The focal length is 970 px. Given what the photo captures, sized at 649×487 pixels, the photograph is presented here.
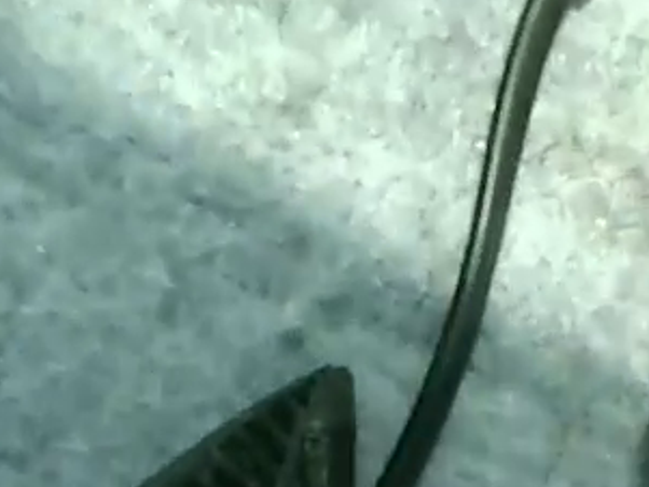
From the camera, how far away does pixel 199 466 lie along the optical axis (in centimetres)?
10.2

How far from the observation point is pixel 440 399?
112mm

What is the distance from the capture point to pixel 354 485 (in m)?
0.115

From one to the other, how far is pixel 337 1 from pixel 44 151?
3.9 cm

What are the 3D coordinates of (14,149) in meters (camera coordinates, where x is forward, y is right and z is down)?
(0.119, -0.036, -0.011)

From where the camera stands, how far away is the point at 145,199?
11.7 cm

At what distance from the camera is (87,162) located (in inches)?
4.65

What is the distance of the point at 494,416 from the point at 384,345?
0.015 meters

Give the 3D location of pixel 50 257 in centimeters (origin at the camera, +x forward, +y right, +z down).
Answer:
(11.8, -3.2, 0.2)

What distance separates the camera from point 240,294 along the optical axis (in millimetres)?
116

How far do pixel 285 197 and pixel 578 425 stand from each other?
0.144 ft

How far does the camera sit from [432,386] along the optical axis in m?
0.113

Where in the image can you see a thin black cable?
(466, 272)

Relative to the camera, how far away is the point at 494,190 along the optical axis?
4.42 inches

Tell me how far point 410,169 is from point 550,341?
0.026m
